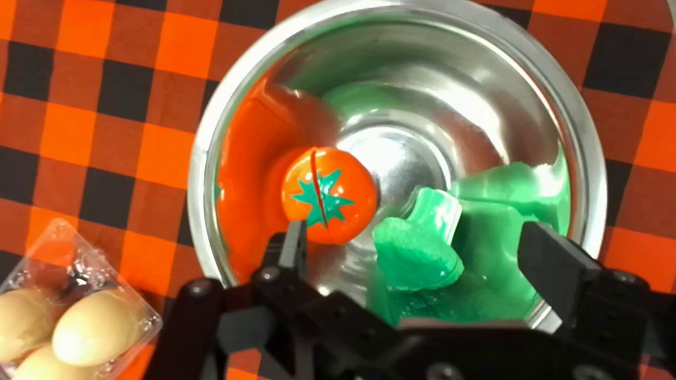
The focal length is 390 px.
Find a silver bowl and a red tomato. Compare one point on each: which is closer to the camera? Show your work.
Silver bowl: pixel (592, 158), depth ≈ 17.2 cm
Red tomato: pixel (329, 195), depth ≈ 22.7 cm
Compare the depths: 17.2 < 22.7
Answer: silver bowl
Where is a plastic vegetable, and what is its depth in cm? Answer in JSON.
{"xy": [416, 253], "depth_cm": 20.6}
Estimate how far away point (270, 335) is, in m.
0.119
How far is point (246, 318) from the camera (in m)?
0.113
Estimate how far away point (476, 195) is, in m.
0.232
